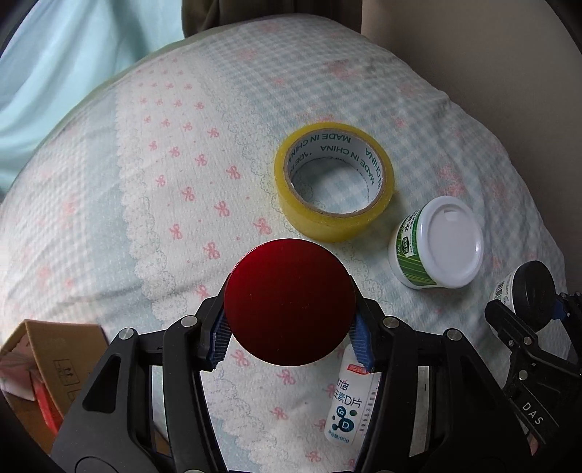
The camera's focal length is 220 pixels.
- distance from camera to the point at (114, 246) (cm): 17.5
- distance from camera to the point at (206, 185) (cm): 19.8
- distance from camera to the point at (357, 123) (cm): 22.3
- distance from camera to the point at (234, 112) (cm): 23.1
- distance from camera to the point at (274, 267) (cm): 8.3
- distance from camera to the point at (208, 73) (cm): 26.4
